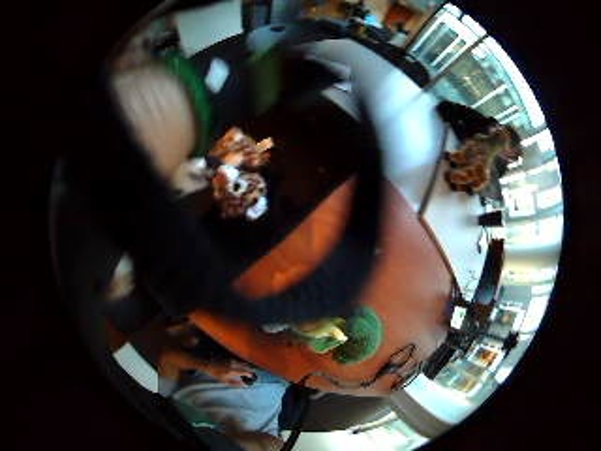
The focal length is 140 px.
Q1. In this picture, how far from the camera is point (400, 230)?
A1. 33.3 cm

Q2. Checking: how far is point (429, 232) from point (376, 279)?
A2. 24.5 cm

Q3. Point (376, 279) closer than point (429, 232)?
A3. yes

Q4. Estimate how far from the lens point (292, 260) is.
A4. 27.9 cm

